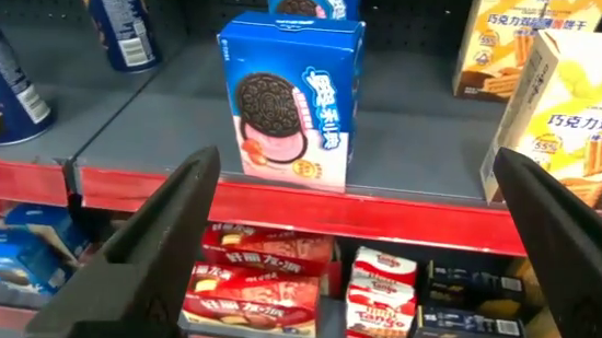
Vertical direction in the photo, the red shelf lip to the blue box located at (293, 56): up.
The red shelf lip is placed, relative to the blue box located at (293, 56), to the left in this shot.
